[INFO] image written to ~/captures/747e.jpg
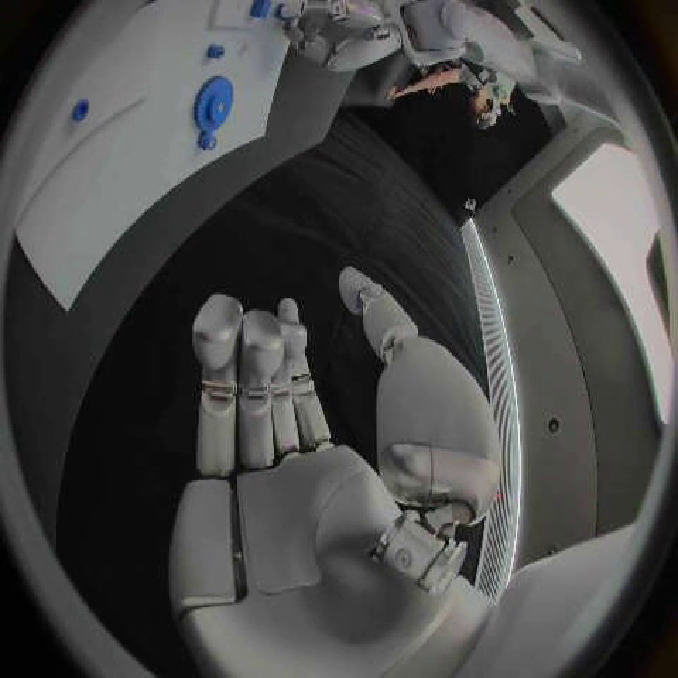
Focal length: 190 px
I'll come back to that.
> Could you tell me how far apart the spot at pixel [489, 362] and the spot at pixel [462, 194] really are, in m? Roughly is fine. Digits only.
2.0
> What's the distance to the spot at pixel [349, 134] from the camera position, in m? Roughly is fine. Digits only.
1.5
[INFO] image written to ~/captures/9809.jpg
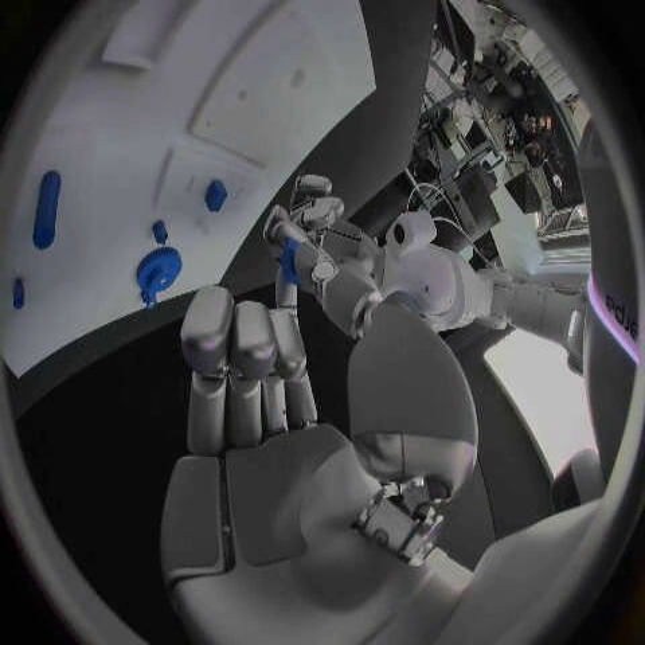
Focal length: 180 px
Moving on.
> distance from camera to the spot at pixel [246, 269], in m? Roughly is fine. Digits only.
0.4
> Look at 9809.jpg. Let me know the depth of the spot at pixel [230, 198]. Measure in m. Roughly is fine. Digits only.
0.2
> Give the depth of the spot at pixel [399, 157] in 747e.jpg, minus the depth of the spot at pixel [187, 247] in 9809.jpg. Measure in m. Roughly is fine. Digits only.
1.9
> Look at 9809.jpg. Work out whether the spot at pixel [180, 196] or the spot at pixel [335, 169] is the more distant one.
spot at pixel [335, 169]
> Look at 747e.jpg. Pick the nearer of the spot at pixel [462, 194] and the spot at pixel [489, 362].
spot at pixel [489, 362]
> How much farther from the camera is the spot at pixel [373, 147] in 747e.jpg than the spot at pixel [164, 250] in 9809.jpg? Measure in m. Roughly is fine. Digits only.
1.6
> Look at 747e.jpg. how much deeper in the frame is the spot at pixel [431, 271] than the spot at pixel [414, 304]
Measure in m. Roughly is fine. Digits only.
0.3
